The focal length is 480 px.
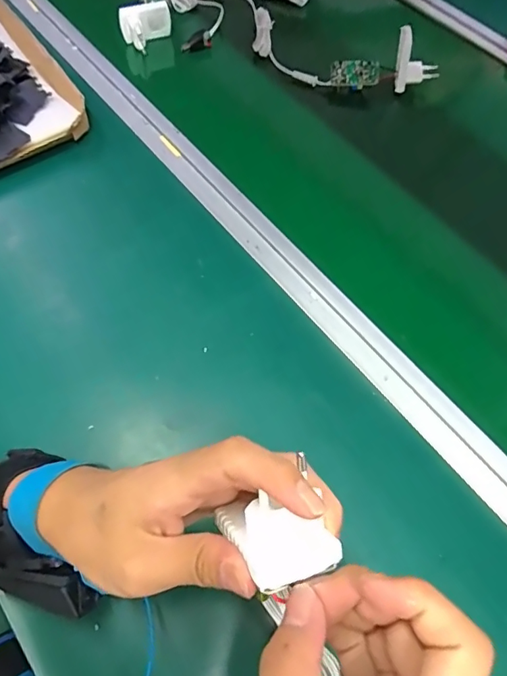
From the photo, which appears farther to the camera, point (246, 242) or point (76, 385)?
point (246, 242)

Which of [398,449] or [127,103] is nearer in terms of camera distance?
[398,449]

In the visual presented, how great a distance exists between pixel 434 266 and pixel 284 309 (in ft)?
0.680

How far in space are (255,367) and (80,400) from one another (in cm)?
14.3

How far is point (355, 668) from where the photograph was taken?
0.641ft

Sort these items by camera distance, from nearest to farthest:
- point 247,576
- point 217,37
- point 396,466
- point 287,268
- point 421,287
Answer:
point 247,576
point 396,466
point 287,268
point 421,287
point 217,37

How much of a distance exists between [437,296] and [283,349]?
0.222 metres

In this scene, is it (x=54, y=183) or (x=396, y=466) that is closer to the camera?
(x=396, y=466)

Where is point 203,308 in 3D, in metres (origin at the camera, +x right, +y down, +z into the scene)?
(-0.044, -0.026, 0.416)

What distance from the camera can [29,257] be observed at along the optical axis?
1.407ft

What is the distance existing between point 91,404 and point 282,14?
0.610 m

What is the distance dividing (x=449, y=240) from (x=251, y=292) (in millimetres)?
233

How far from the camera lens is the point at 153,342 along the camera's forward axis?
40.1cm

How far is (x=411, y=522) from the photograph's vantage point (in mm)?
342

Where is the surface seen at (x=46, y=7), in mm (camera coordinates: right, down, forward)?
(-271, -432, 625)

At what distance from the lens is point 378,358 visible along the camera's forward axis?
1.294 feet

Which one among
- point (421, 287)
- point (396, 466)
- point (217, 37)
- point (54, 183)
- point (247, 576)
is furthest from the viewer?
point (217, 37)

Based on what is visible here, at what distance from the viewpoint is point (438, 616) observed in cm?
15.8

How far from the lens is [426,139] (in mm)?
639

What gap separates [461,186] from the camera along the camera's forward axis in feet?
2.323

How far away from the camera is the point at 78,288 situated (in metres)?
0.419

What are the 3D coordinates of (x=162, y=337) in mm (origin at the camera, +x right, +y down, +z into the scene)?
(-76, 0, 403)

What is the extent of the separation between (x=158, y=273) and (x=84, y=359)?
0.325ft
